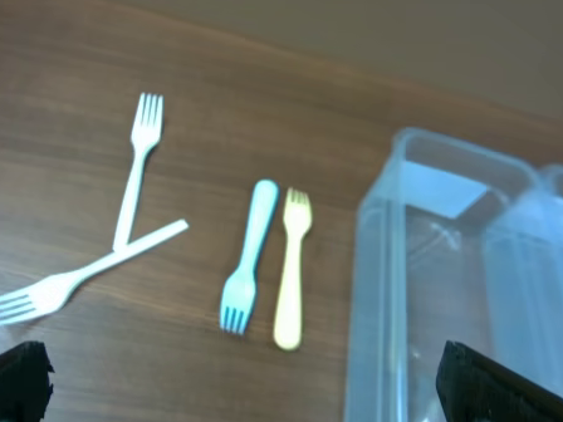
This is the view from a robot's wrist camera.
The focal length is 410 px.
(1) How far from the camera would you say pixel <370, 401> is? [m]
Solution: 0.281 m.
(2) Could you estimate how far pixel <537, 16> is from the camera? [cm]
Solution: 47.6 cm.
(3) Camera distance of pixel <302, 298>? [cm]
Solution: 35.7 cm.
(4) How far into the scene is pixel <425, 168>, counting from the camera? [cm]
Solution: 38.6 cm.
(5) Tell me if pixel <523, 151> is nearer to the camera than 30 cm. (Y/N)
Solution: N.
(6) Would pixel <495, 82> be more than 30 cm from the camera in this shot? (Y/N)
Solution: Y.
